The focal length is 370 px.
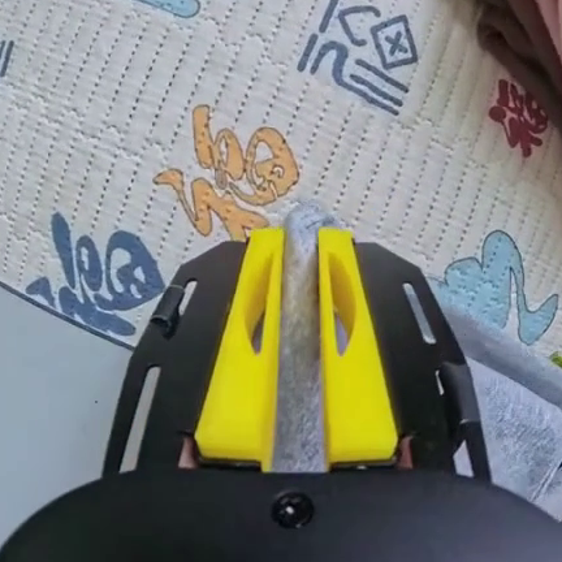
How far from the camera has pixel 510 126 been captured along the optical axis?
258 millimetres

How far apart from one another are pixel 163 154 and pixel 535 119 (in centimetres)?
32.2

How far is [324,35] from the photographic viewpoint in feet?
0.760

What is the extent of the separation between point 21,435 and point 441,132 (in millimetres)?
496

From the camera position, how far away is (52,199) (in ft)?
0.844

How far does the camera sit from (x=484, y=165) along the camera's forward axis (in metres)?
0.268

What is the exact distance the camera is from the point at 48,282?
276mm

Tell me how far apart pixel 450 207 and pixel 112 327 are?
29.9cm

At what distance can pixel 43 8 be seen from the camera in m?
0.208

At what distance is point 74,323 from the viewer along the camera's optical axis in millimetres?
287

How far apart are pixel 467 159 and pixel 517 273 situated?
0.399 ft

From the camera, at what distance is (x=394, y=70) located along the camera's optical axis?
24.2 cm

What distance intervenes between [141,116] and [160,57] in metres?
0.047

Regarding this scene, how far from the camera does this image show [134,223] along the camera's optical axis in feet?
0.877

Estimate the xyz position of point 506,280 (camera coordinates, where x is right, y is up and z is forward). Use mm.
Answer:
(208, -5, 300)

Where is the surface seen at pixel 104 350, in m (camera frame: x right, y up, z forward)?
(-0.151, -0.063, 0.294)

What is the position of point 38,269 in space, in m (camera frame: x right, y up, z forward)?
(-0.206, 0.003, 0.273)

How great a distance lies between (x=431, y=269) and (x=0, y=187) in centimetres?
36.7
